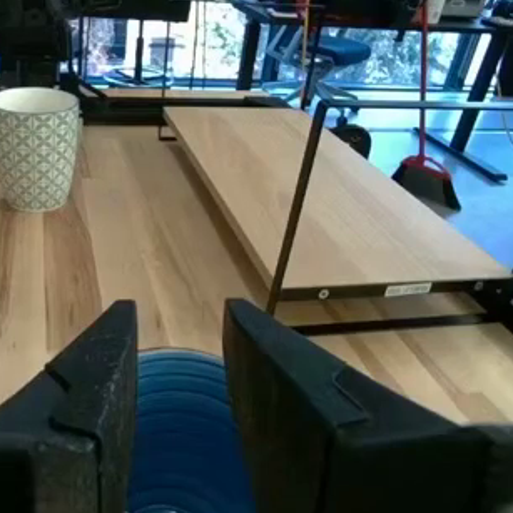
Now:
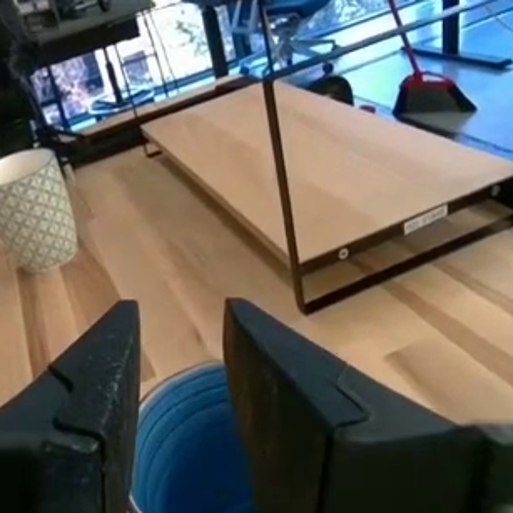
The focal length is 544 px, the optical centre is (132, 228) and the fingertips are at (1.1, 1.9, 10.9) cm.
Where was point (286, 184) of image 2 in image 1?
[299, 210]
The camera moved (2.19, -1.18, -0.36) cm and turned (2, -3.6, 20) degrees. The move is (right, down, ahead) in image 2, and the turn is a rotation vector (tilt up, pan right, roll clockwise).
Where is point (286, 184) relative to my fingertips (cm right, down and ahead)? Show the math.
Match in image 1: (299, 210)
Lens distortion: small
Without the rotation = (299, 210) rotated by (-2, 3.6, -20) degrees = (323, 165)
Parallax in x = 323 - 286 = 37 px
Pixels from centre = 323 - 132 = 191 px
Depth = (focal length * move right - pixels from centre * move ahead) / parallax = (544 * 2.19 - 191 * (-0.36)) / 37 = (1191.36 - (-68.76)) / 37 = 1260.12 / 37 = 34.1 cm
Right of the camera = (x - centre x) * depth / focal length = (286 - 132) * 34.1 / 544 = 9.7 cm
Down from the camera = (y - centre y) * depth / focal length = (184 - 228) * 34.1 / 544 = -2.8 cm
From the fingertips = (right, down, depth) - fingertips = (9.7, -2.8, 34.1) - (1.1, 1.9, 10.9) = (8.6, -4.7, 23.2) cm
Between the fingers? no
